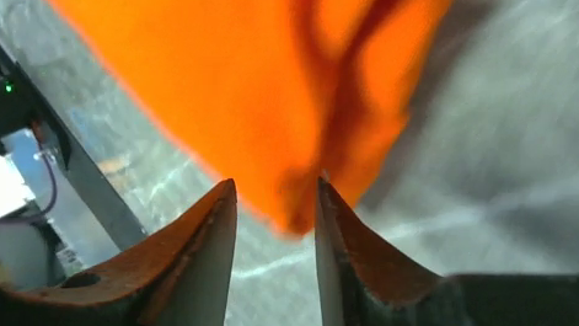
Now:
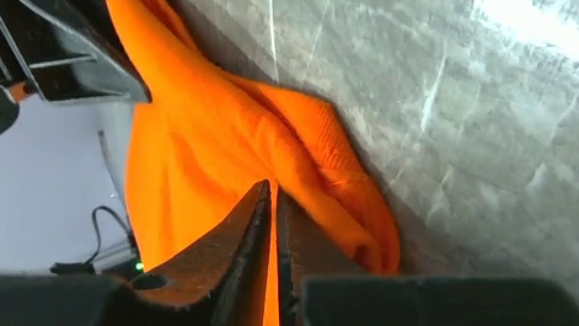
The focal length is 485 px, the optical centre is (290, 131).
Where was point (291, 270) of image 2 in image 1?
on the gripper
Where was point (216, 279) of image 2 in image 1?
on the gripper
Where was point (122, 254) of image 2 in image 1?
out of view
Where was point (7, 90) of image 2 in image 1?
out of view
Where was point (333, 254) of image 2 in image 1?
on the gripper
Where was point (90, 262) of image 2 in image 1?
out of view
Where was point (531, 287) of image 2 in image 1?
on the gripper
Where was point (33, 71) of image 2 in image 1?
out of view
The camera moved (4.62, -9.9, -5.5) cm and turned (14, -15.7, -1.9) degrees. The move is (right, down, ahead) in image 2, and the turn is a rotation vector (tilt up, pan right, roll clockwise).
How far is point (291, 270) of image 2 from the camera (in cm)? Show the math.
Same point in image 1: it moves with the camera, so can't triangulate
Depth ≈ 8.1 cm
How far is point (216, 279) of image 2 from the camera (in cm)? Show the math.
Same point in image 1: it moves with the camera, so can't triangulate
Depth ≈ 7.5 cm
